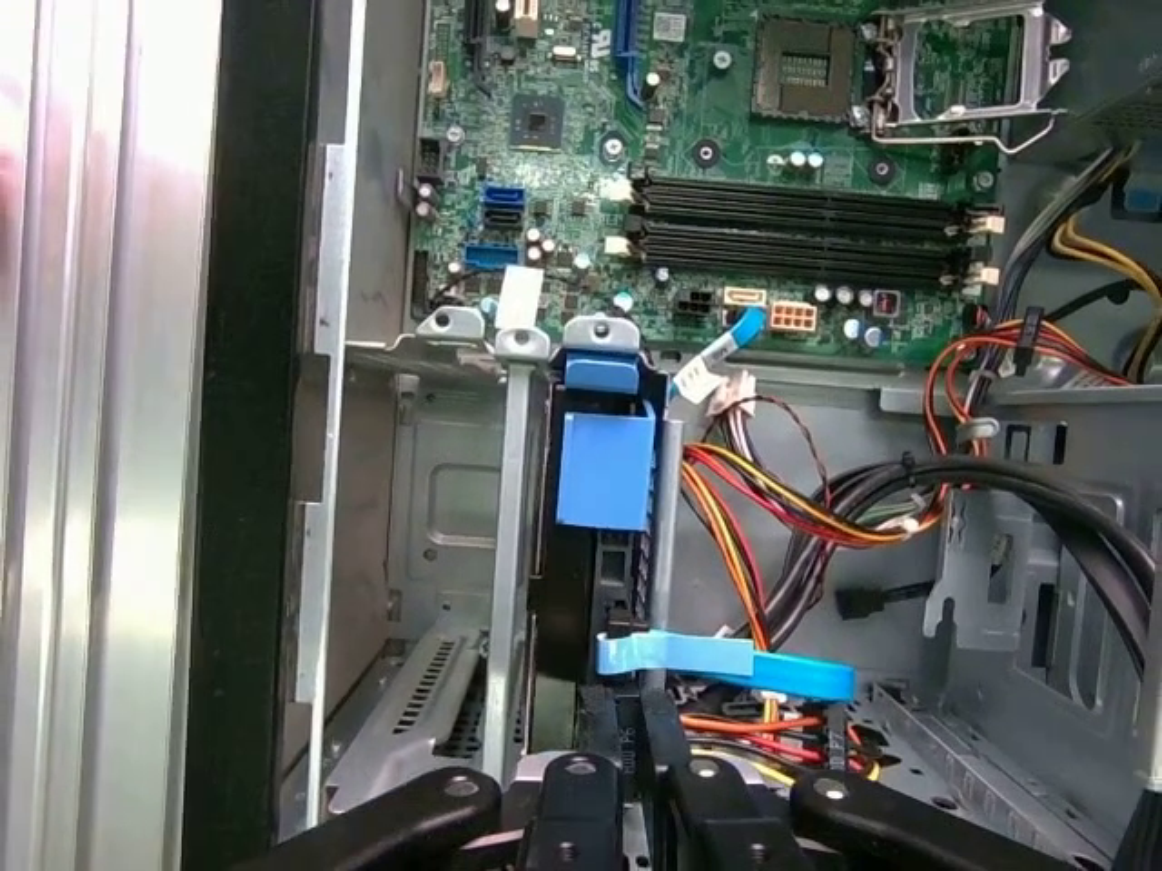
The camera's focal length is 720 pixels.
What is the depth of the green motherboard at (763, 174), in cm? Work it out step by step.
Physical span ≈ 24.5 cm
Endpoints: (418, 149), (994, 191)
Span in pixels = √((994 - 418)² + (191 - 149)²) = 578 px
Depth = focal length · physical span / span in pixels = 720 · 24.5 / 578 = 30.5 cm
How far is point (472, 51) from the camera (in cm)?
29.8
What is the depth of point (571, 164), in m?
0.302
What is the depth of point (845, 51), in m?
0.301
